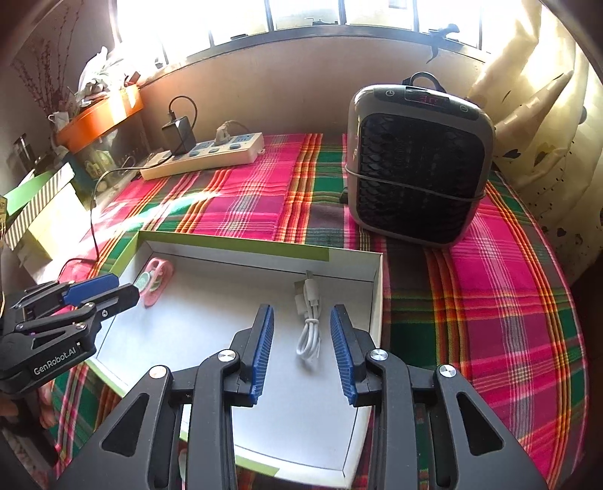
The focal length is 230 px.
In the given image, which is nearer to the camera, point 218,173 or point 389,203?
point 389,203

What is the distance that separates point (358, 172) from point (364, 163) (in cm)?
1.0

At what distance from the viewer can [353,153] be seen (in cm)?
16.6

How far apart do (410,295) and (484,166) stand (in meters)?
0.115

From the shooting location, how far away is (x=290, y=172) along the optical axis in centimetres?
30.8

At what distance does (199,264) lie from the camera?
8.26 inches

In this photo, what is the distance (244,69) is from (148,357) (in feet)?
1.675

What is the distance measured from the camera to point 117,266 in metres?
0.181

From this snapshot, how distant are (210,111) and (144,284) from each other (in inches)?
17.64

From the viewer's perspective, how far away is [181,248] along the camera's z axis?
208 mm

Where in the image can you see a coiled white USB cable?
(309, 317)

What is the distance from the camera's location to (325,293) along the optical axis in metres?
0.176

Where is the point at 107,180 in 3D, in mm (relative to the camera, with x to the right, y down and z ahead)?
(-479, -182, 410)

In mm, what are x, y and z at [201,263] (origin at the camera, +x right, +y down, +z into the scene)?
(-95, 10, 210)

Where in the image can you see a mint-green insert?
(155, 281)

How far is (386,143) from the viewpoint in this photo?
14.2 centimetres

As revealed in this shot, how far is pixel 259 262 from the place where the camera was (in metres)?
0.191

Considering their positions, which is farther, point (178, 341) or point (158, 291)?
point (158, 291)

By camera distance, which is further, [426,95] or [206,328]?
[206,328]

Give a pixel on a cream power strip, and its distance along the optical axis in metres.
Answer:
(204,156), 0.338 metres
